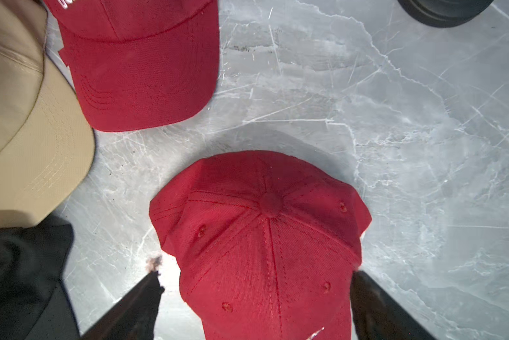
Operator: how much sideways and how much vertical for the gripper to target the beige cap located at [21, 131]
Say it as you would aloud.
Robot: ten inches to the left and zero inches up
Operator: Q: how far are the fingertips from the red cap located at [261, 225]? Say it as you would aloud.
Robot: two inches
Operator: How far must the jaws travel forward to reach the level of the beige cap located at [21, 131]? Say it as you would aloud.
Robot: six inches
